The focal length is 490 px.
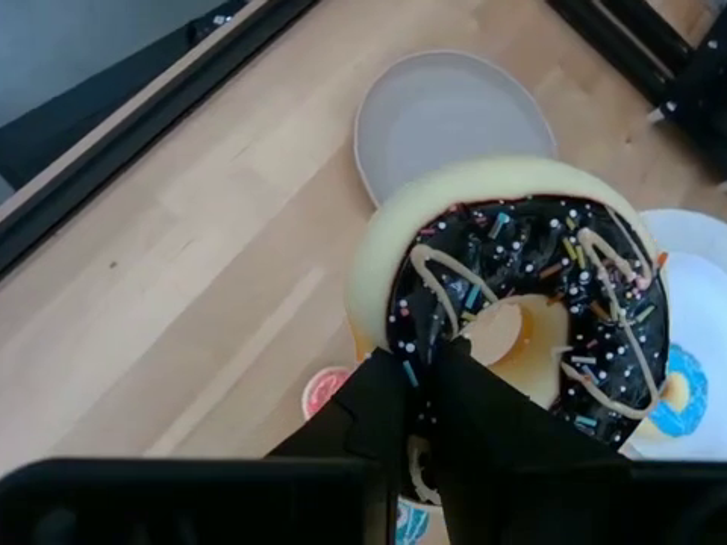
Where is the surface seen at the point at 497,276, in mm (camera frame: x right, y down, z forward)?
(27, 1, 100)

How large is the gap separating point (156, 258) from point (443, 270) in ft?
0.994

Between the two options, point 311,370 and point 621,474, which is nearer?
point 621,474

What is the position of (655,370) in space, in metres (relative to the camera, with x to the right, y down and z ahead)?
(0.067, 0.022, 0.111)

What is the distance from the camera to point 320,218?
1.277 ft

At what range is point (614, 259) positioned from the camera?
0.343ft

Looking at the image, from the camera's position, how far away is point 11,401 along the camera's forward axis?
311 millimetres

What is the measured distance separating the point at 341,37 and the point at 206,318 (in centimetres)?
26.7

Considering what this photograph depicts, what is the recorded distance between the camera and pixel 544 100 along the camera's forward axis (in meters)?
0.476

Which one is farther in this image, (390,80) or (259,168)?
(390,80)

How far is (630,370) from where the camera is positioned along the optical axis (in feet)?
0.358

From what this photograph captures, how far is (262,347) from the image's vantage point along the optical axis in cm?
35.8

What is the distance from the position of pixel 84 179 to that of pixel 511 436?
354mm

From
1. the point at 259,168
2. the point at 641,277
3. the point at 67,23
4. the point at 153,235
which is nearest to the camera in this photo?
the point at 641,277

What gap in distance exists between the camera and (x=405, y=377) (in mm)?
86

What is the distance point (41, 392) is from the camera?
31.6 cm

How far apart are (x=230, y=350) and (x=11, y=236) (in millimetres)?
158

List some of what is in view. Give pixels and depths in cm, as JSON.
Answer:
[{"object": "brown donut", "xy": [526, 295], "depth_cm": 10.5}]
